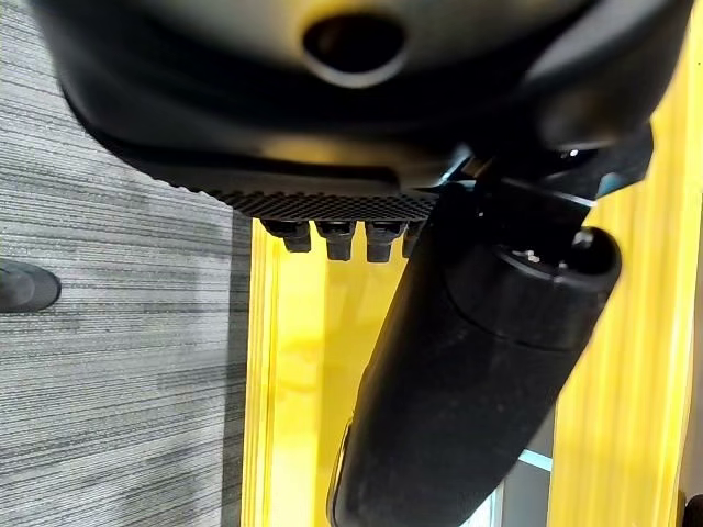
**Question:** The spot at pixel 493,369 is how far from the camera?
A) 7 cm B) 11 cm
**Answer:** A

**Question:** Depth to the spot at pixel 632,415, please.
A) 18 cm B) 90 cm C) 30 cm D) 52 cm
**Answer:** A

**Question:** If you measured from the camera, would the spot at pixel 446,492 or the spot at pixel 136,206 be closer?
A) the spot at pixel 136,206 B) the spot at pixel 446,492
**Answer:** B

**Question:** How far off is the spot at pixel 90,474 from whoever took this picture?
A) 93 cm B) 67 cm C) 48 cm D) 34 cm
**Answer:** C

